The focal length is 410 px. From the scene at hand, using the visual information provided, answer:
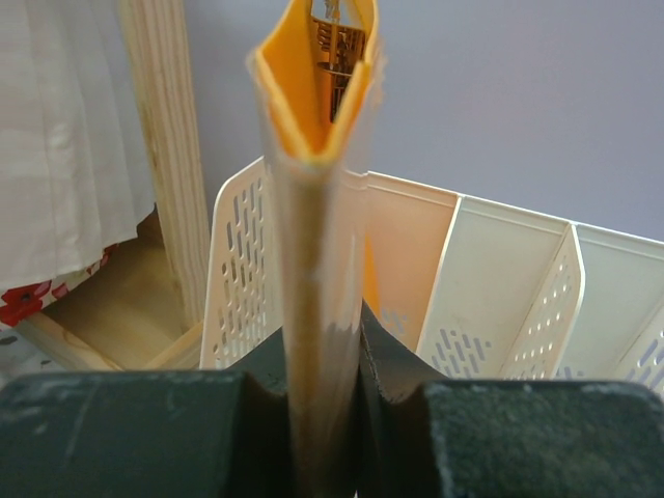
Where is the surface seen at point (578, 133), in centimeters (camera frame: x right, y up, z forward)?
(17.3, 8.9, 29.4)

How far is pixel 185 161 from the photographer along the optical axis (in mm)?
368

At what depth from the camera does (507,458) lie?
30 mm

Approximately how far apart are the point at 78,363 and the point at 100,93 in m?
0.281

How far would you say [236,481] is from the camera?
33mm

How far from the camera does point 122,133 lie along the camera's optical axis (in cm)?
43.8

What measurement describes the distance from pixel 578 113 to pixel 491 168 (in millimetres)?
73

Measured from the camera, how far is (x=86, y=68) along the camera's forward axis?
0.371 m

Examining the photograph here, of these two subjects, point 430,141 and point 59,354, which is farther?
point 59,354

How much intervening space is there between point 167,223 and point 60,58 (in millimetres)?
159

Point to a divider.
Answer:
[569,297]

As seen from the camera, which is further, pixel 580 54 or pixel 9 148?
pixel 9 148

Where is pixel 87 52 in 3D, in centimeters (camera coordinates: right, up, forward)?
(-23.1, 18.5, 36.8)

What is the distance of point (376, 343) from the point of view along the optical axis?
0.096 metres

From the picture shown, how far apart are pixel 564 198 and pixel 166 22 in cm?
33.4

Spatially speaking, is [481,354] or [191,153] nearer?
[481,354]

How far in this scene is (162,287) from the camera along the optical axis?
58.5cm

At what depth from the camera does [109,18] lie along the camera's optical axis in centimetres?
38.8
